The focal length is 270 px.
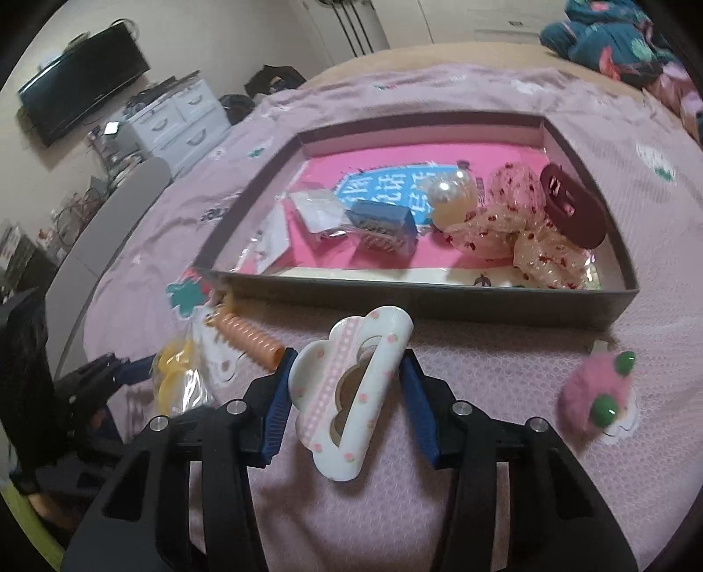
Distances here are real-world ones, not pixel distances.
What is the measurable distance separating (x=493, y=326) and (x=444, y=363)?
1.35 inches

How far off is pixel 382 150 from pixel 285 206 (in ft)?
0.422

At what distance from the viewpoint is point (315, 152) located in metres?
0.317

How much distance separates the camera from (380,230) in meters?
0.165

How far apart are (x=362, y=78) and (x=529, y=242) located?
0.622 meters

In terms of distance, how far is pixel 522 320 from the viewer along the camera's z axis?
0.121 m

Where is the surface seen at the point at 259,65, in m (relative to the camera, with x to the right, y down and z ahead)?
(-0.797, -2.003, 1.695)

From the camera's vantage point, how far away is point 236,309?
0.203 metres

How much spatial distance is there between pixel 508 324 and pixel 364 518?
0.409ft

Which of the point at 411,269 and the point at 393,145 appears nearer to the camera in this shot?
the point at 411,269

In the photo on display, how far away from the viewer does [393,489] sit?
10.1 cm

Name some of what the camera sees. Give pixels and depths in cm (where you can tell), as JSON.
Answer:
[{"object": "dark red clip", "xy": [571, 207]}, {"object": "blue packet", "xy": [382, 229], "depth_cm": 16.3}, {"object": "pink pom-pom clip", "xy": [589, 396]}, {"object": "white cloud-shaped hair clip", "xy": [352, 387], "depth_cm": 10.5}, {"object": "shallow grey box", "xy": [418, 299], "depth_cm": 13.0}]

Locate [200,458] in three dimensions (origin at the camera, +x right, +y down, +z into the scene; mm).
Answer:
(-45, 51, 60)

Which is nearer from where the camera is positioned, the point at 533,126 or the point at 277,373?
the point at 277,373

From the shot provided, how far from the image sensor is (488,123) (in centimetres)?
22.1

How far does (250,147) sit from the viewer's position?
43.3 cm

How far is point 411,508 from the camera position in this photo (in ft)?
0.302

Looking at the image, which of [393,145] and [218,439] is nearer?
[218,439]
